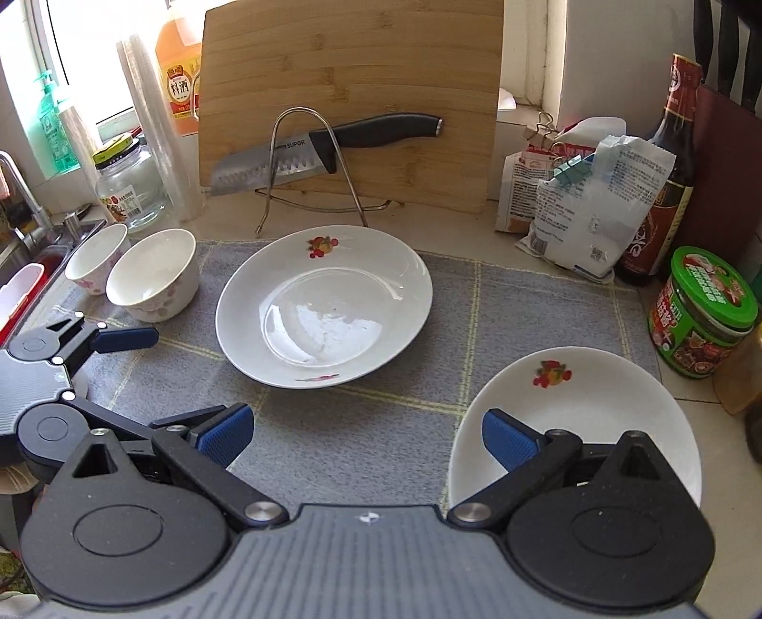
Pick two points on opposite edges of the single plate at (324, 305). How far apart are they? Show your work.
Real span ≈ 17.9 cm
Edge pixels: (217, 338), (429, 275)
Apparent span = √((429 − 217)² + (338 − 275)²) = 221 px
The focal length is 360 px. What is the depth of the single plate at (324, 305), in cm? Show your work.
Depth = focal length × real span ÷ apparent span = 360 × 17.9 ÷ 221 = 29.2 cm
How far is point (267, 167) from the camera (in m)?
0.35
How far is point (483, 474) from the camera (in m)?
0.20
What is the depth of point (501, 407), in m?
0.21
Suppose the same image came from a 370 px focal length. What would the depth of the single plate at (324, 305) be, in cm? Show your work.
Depth = focal length × real span ÷ apparent span = 370 × 17.9 ÷ 221 = 30.0 cm
